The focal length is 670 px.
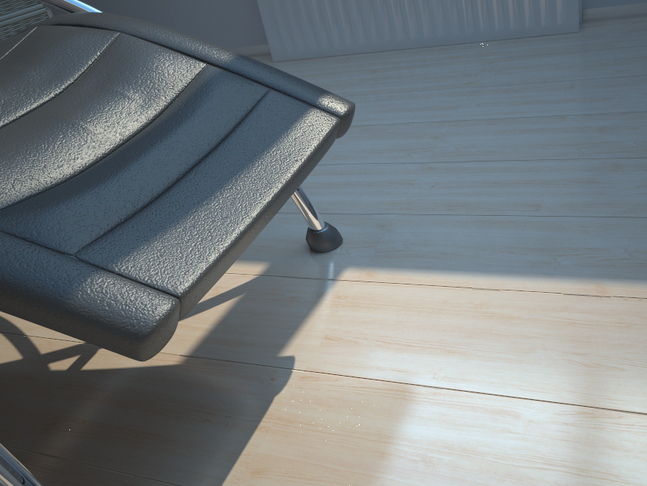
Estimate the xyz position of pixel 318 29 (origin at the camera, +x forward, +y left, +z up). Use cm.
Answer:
(261, 2, 83)

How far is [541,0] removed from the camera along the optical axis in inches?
88.0

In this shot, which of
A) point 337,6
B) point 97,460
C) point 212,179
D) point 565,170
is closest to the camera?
point 212,179

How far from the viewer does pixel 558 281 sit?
3.78ft

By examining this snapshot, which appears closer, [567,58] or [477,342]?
[477,342]

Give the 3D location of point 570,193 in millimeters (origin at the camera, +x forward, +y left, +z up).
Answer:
(1386, -516, 103)

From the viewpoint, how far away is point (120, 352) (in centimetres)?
70

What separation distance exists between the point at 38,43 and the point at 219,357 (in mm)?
630

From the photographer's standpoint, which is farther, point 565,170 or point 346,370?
point 565,170

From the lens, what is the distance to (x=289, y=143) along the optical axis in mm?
1012

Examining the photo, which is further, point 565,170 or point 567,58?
point 567,58

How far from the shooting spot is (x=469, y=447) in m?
0.90

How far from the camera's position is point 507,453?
2.87 ft

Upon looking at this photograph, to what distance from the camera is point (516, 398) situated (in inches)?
37.5

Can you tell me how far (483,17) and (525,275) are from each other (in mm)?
1451

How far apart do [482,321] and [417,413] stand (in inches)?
8.8

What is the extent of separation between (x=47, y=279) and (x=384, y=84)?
169cm

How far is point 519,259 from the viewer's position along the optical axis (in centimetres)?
123

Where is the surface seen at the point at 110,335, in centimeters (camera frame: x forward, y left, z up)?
(69, 22, -9)

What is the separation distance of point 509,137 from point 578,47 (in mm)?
664

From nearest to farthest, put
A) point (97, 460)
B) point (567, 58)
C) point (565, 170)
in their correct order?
point (97, 460), point (565, 170), point (567, 58)

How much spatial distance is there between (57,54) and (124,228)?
49cm

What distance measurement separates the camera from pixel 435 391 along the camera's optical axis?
1.00 meters
